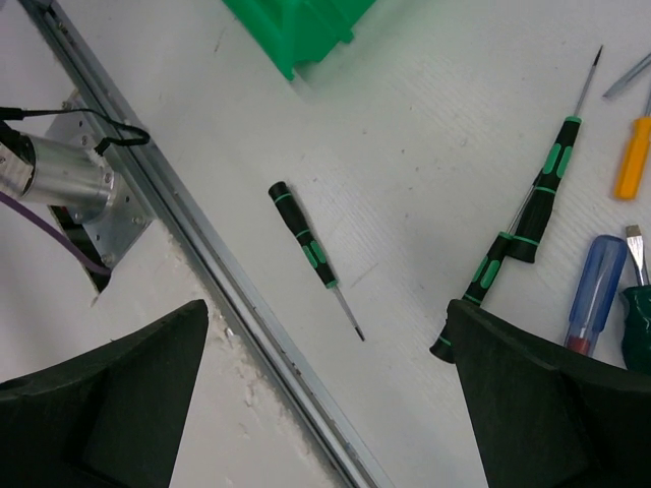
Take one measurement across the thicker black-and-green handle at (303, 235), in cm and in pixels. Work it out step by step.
Physical size ≈ 10.0 cm
Opposite edges: (275, 184), (332, 287)
Size in the image = sqrt((332 - 275)^2 + (287 - 184)^2) = 118 px
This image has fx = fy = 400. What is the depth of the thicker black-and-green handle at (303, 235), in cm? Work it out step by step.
Distance from the camera = focal length * physical size / size in the image = 400 * 10.0 / 118 = 33.9 cm
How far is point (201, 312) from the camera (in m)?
0.143
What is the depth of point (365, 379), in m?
0.313
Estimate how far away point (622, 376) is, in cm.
7.5
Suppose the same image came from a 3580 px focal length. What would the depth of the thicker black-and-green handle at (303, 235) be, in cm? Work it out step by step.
Distance from the camera = focal length * physical size / size in the image = 3580 * 10.0 / 118 = 303.4 cm
